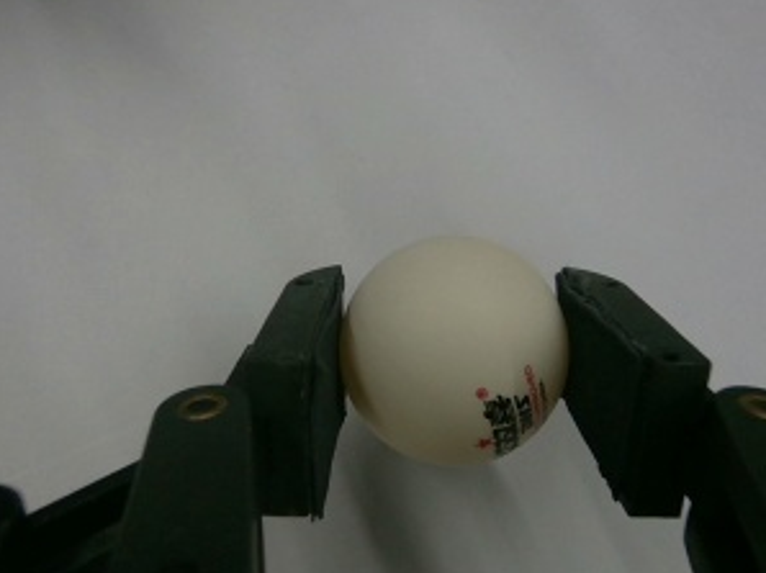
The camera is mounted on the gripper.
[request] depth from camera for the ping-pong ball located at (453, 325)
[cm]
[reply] The ping-pong ball located at (453, 325) sits about 7.1 cm away.
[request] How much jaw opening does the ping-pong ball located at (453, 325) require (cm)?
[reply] Around 3.2 cm, I'd say.
